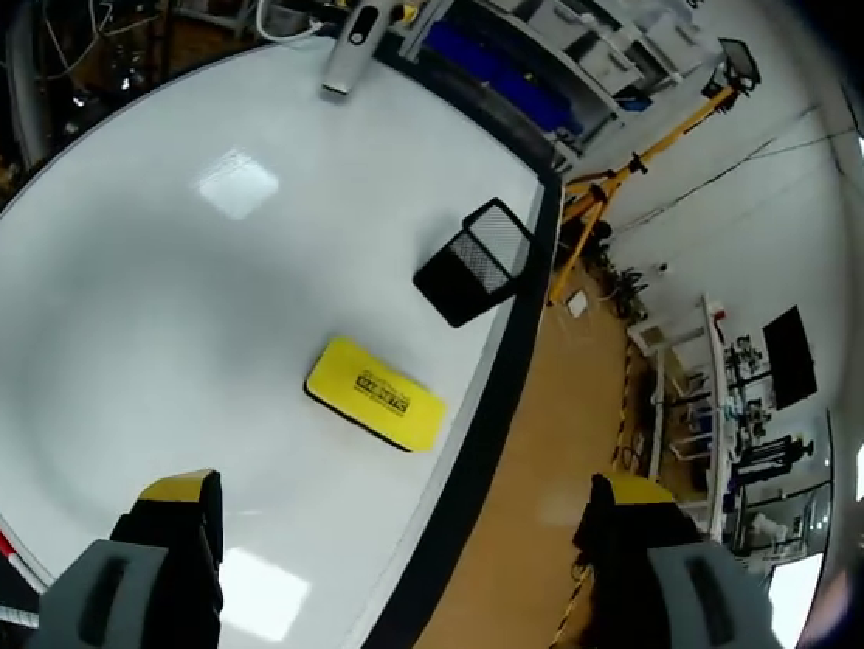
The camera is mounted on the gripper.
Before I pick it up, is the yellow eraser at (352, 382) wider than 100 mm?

no

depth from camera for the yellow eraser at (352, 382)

244 mm

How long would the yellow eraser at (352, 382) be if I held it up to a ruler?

111 mm

